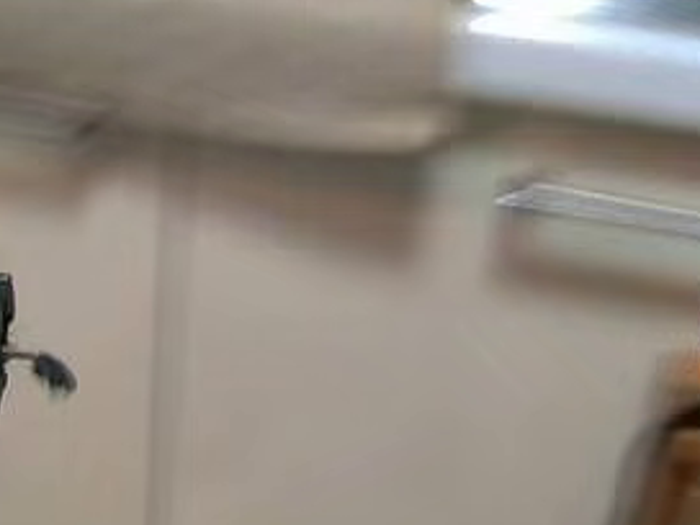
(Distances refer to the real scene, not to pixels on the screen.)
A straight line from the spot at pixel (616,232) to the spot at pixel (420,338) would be 12.2 centimeters long.
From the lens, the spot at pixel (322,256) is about 57.6 centimeters away.
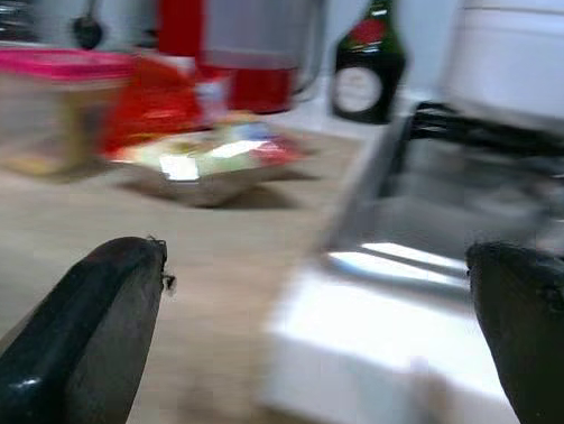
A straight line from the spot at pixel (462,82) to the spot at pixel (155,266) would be 39.9 centimeters long.
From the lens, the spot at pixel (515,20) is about 37.0 centimeters away.
